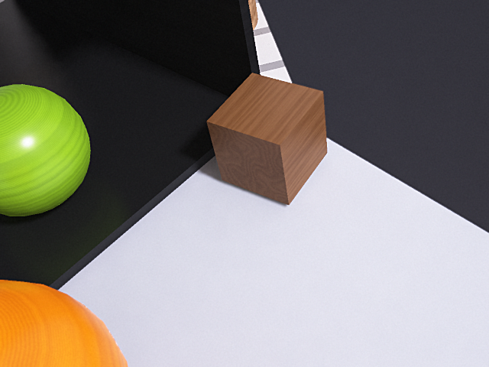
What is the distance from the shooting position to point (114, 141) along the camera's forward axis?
30.7 cm

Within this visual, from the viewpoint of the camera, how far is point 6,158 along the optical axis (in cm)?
23.9

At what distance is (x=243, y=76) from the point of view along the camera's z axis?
0.296 m

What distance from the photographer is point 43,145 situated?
0.244m

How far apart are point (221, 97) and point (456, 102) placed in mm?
1066

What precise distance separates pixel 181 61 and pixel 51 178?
115 mm

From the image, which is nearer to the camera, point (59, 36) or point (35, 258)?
point (35, 258)

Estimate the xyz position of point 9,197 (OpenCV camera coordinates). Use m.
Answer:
(-0.100, 0.006, 0.247)

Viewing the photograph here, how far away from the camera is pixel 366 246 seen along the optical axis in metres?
0.246

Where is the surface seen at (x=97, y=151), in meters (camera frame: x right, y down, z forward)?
(-0.077, -0.017, 0.304)

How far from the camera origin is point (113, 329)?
0.237m

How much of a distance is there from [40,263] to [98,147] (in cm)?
7.4

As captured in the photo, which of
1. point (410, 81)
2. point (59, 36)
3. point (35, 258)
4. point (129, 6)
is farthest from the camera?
point (410, 81)

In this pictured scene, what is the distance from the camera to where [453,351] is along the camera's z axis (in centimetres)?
20.9

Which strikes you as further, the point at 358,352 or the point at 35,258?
the point at 35,258

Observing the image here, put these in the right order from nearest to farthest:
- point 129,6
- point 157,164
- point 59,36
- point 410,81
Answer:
point 157,164
point 129,6
point 59,36
point 410,81

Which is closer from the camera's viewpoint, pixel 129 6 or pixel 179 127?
pixel 179 127

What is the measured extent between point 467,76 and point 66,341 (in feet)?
4.316

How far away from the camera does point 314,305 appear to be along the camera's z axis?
231 mm

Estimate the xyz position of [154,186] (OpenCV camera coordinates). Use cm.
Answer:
(-4.3, 0.2, 27.9)

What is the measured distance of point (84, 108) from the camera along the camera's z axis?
331 millimetres

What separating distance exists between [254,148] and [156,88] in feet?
0.356

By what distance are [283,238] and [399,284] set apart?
5.4 cm
